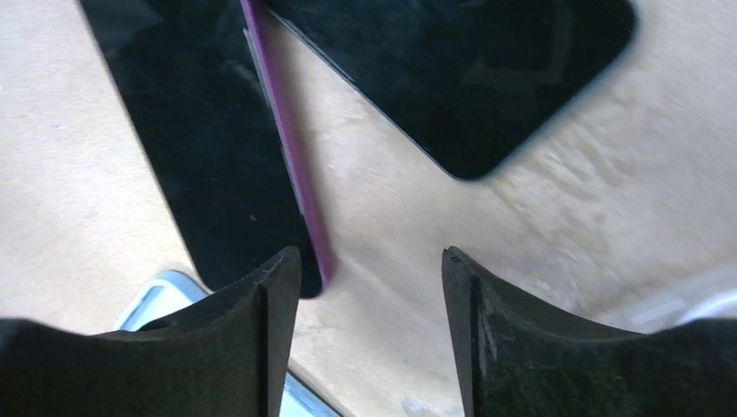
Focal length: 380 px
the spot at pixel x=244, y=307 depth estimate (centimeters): 9
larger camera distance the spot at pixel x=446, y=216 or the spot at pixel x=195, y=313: spot at pixel x=446, y=216
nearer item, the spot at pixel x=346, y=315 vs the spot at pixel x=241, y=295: spot at pixel x=241, y=295
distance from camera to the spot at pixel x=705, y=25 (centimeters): 11
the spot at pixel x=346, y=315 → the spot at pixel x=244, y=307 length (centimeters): 10
